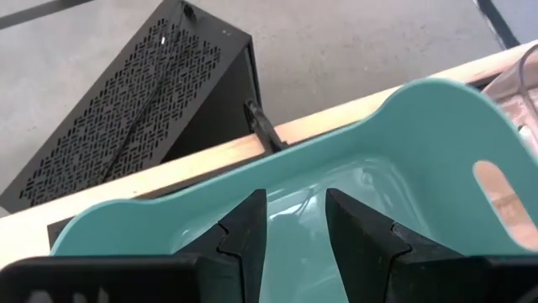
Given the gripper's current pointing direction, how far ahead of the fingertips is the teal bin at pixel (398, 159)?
13 centimetres.
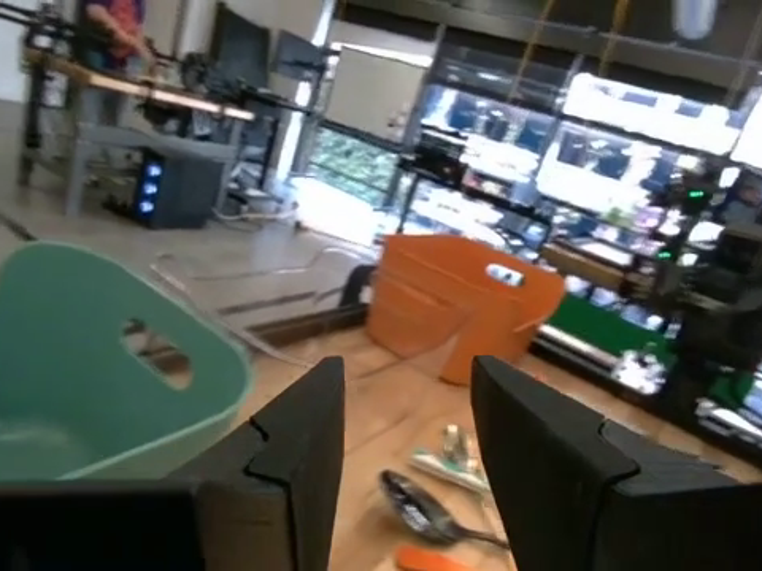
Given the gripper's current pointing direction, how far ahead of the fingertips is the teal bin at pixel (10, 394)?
17 centimetres.
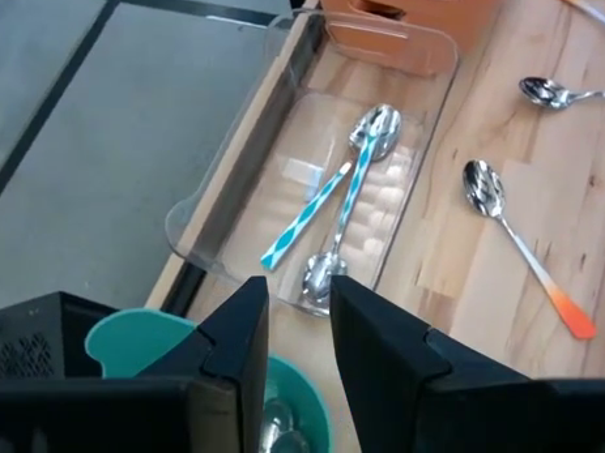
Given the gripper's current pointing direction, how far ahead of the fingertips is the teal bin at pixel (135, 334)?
18 centimetres.
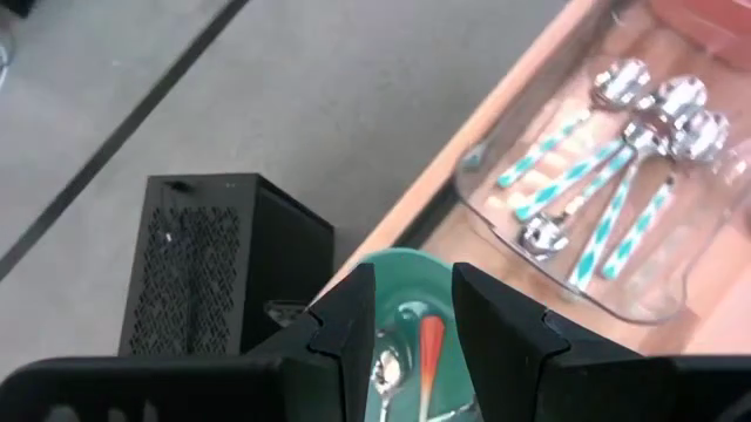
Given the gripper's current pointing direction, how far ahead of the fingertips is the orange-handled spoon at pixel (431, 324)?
19 centimetres.
